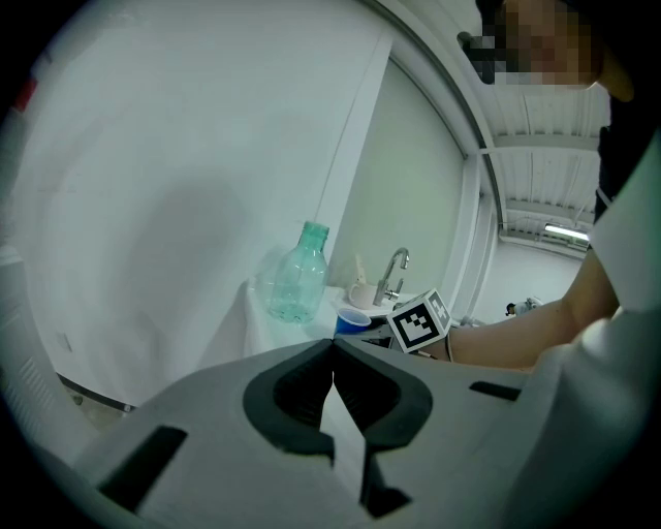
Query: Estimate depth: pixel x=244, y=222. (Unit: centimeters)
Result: about 38.5 centimeters
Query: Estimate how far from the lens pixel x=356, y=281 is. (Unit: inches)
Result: about 22.1 inches
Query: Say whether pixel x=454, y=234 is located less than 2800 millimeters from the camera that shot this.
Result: yes
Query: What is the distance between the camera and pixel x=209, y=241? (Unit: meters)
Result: about 0.349 meters
